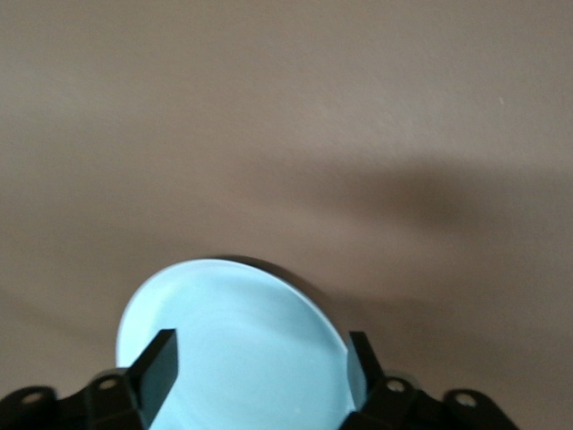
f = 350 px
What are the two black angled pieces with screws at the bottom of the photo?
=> Gripper fingers
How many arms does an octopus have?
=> An octopus has eight arms.
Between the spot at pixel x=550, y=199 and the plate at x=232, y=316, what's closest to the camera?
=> The spot at pixel x=550, y=199.
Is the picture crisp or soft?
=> Soft and slightly blurry
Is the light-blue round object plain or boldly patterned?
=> Plain
